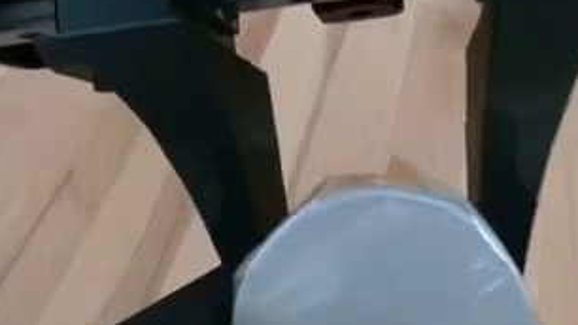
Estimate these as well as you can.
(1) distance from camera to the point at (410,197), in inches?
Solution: 3.5 in
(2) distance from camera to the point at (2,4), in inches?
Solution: 4.6 in
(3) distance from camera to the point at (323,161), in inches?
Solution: 14.1 in
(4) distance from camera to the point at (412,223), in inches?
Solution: 3.4 in
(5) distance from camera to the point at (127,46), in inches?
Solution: 4.4 in
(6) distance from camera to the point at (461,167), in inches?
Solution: 14.2 in
